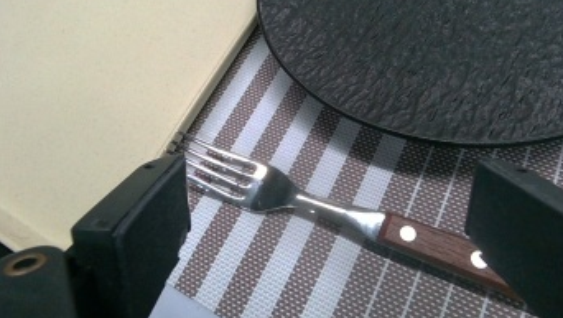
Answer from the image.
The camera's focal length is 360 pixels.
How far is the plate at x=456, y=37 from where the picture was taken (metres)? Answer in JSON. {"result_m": 0.176}
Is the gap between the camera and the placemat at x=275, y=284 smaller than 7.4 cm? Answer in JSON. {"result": false}
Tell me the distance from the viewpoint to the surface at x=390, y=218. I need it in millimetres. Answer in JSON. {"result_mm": 144}
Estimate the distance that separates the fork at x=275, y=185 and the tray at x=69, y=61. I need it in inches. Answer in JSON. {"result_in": 6.6}
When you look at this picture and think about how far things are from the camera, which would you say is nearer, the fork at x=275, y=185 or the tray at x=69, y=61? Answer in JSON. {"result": "fork"}
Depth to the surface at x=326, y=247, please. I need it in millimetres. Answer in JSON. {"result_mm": 157}
